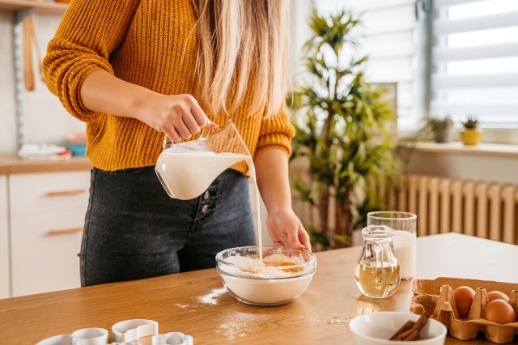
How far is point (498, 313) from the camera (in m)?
0.85
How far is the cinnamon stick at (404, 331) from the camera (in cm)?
73.0
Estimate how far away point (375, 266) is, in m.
1.04
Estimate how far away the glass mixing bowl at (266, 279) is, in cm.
98.6
